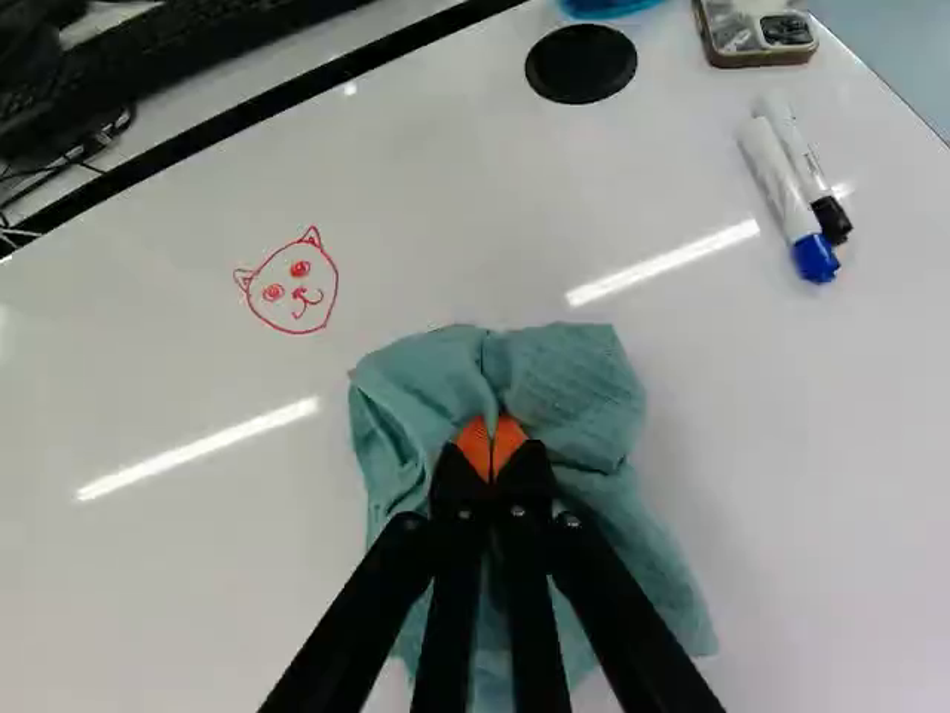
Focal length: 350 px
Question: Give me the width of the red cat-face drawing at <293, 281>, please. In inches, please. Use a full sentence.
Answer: Edge to edge, the red cat-face drawing at <293, 281> spans 2.8 inches.

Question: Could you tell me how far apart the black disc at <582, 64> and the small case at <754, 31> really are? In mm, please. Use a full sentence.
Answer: A string stretched from the black disc at <582, 64> to the small case at <754, 31> would measure 132 millimetres.

